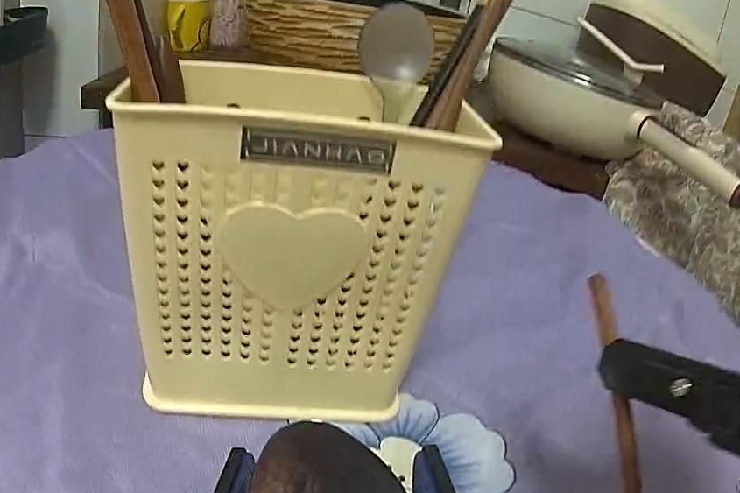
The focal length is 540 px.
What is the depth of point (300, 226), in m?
0.20
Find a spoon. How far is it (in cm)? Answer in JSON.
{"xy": [394, 42], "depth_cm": 21.1}
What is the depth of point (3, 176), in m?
0.40
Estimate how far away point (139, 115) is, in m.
0.16
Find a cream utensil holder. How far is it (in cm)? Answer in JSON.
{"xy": [287, 240], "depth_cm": 19.8}
